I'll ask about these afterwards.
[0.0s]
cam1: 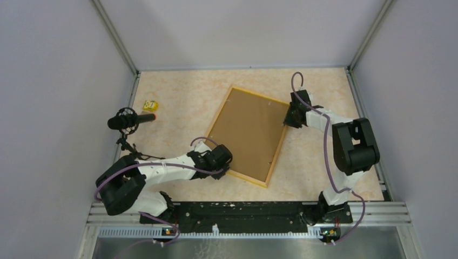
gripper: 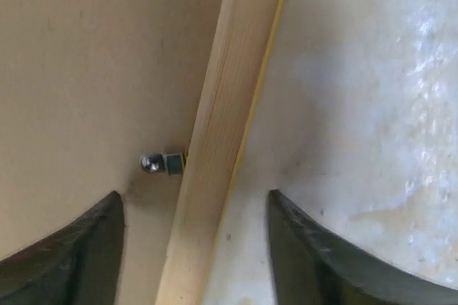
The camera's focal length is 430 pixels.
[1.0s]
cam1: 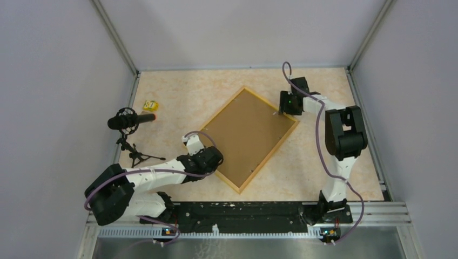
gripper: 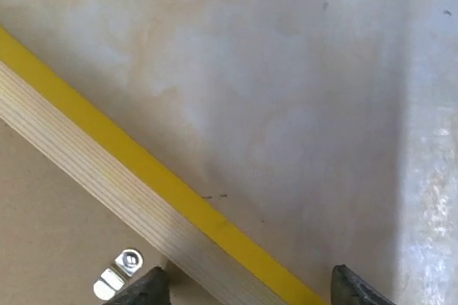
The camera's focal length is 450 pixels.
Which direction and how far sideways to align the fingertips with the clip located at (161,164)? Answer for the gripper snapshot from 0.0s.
left: 12 mm
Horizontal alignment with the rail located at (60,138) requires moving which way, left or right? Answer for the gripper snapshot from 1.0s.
left
